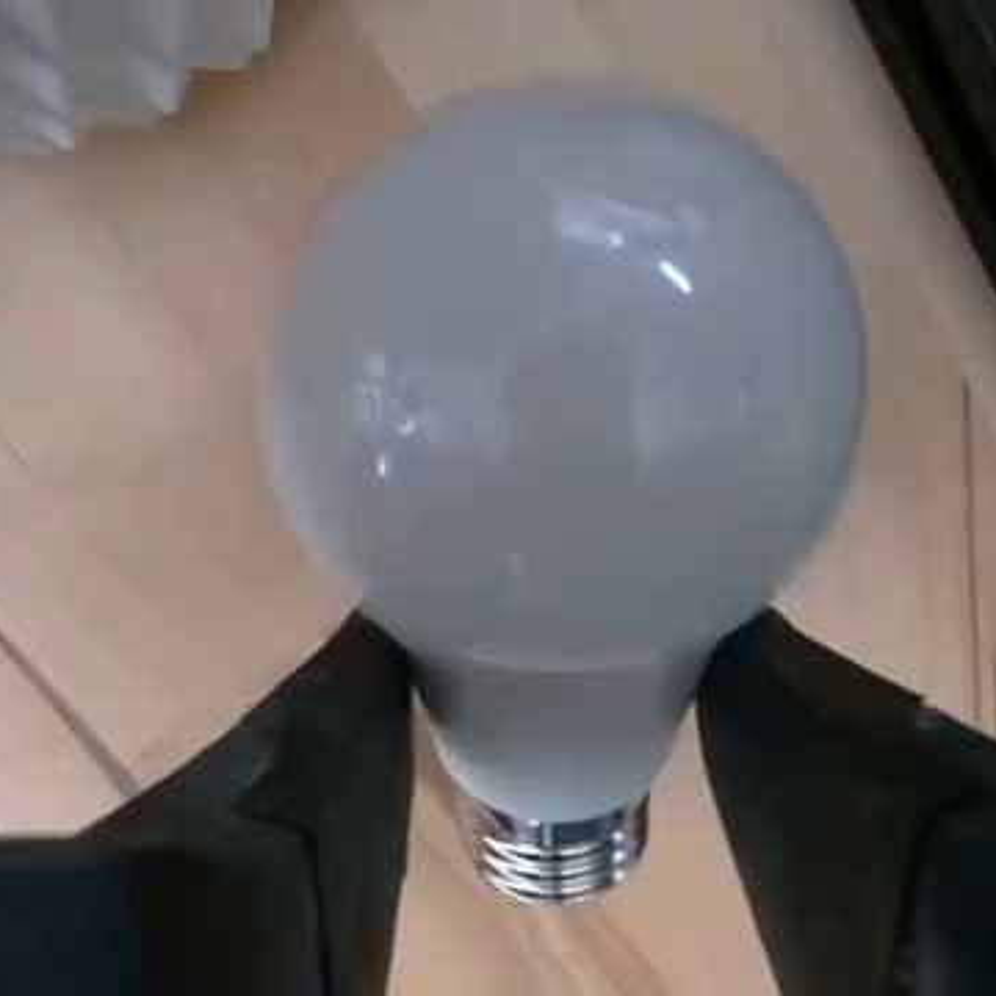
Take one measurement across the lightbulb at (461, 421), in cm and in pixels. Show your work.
Real size ≈ 5.5 cm
Edges: (278, 318), (771, 597)
Size in pixels = sqrt((771 - 278)^2 + (597 - 318)^2) = 566 px
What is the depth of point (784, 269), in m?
0.08
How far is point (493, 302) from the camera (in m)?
0.08
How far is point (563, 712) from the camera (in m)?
0.09
